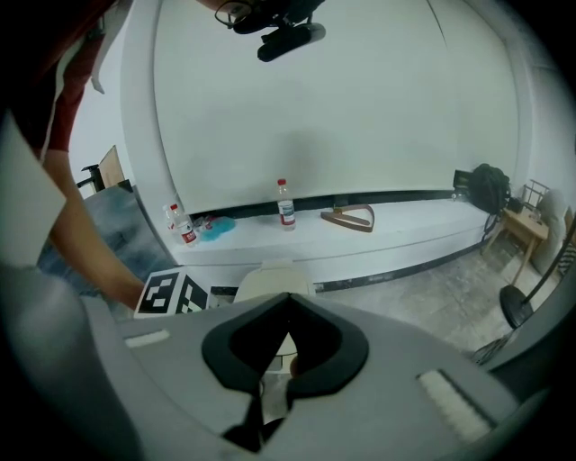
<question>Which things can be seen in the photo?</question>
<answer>The view includes plastic bottles with red caps, a blue item, a brown strap-like loop, a black bag, a small wooden table, a cube with black-and-white markers, a person's arm and a black gripper.</answer>
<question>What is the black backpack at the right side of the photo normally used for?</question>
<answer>It is normally used for carrying personal belongings on one's back.</answer>
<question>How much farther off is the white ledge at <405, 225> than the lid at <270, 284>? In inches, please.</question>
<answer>6.0 inches</answer>
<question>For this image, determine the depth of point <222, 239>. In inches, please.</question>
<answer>24.6 inches</answer>
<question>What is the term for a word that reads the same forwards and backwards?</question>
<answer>Such a word is called a palindrome.</answer>
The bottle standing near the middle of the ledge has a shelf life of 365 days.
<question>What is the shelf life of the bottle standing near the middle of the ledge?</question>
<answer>365 days</answer>
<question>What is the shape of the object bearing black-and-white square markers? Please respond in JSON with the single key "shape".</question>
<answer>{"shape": "cube"}</answer>
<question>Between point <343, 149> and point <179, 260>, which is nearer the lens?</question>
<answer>point <343, 149></answer>
